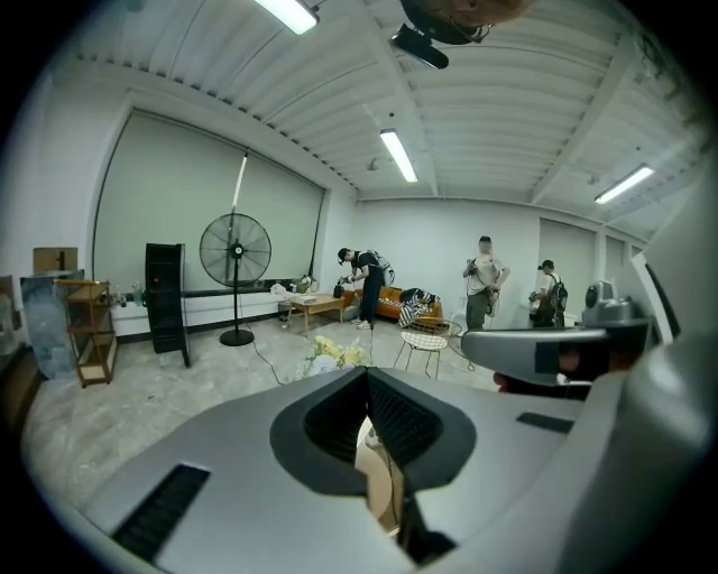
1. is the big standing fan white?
no, the standing fan is black.
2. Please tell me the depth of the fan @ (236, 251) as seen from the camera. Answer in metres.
1.49 meters
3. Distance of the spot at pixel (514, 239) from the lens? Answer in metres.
2.49 meters
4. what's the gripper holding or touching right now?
nothing that i can see
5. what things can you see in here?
standing fan, people, wooden table, sofa, wire chair, shelf cart, flowers, ceiling lights
